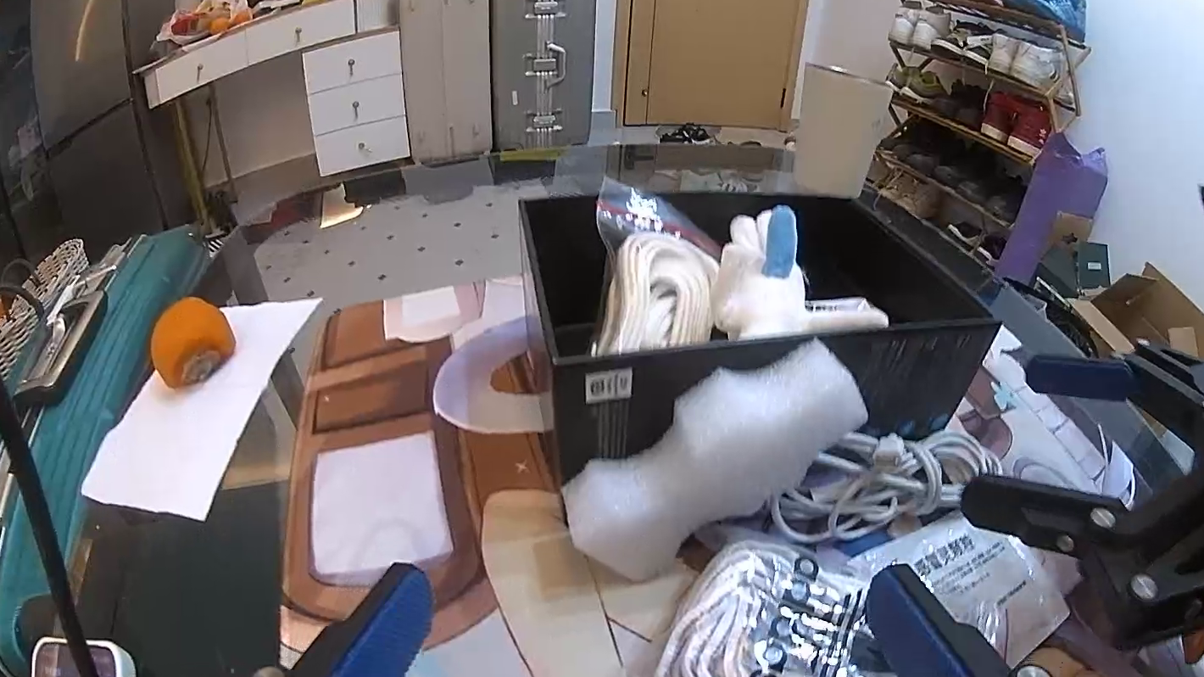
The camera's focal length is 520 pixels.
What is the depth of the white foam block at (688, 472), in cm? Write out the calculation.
Physical span ≈ 9.3 cm
Edge pixels: (576, 547), (845, 368)
Span in pixels = sqrt((845 - 576)^2 + (547 - 368)^2) = 323 px
Depth = focal length * physical span / span in pixels = 520 * 9.3 / 323 = 15.0 cm
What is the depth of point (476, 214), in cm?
38.0
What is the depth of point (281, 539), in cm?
16.3
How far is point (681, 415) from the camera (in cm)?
14.3
